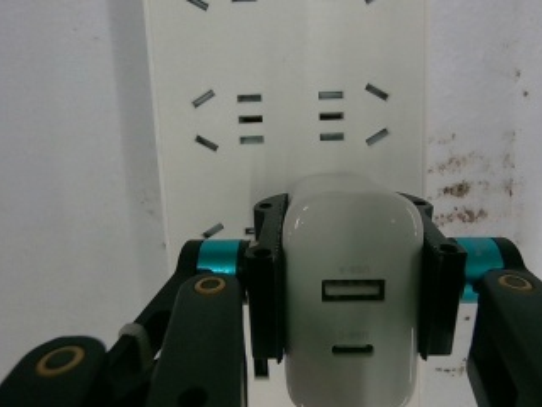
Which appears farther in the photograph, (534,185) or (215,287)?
(534,185)

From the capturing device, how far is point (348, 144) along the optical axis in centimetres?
11.4

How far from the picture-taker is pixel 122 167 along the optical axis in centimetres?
15.0

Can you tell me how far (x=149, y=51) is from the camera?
0.372 ft

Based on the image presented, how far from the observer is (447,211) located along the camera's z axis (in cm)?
14.4

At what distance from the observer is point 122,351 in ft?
0.209

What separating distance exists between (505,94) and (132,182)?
0.149 meters

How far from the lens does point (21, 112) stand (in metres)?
0.150

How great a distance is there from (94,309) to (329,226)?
5.01 inches

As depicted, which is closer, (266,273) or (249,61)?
(266,273)

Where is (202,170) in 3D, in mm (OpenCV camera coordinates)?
(-21, -10, 119)

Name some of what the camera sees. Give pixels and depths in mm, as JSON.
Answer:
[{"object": "glossy white rectangular USB charger", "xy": [353, 297], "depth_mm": 80}]

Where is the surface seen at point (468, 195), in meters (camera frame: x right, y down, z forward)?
(0.080, -0.003, 0.142)

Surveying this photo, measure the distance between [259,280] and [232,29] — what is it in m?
0.075

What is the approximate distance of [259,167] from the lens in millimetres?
117

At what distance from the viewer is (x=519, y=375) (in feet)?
0.171

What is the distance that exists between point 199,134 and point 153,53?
27 millimetres

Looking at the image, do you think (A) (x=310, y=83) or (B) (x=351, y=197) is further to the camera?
(A) (x=310, y=83)
